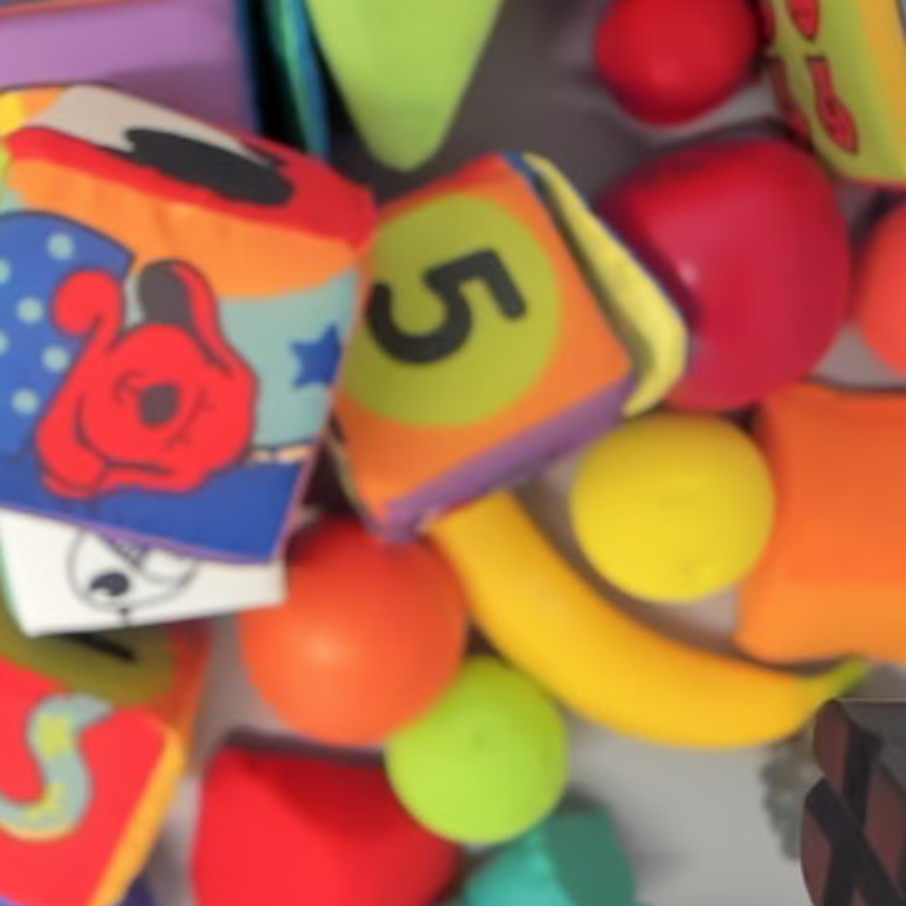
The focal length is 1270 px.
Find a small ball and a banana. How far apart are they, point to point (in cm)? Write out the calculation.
Small ball: at (674, 499), depth ~ 38.2 cm
Banana: at (659, 689), depth ~ 42.5 cm
Offset across the image ~ 6.8 cm
Depth offset = 42.5 - 38.2 = 4.3 cm
Total distance = sqrt(offset across the image**2 + depth offset**2) = sqrt(6.8**2 + 4.3**2) = 8.0 cm
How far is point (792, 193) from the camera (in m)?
0.355
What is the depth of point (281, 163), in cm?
29.1
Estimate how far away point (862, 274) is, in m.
0.401
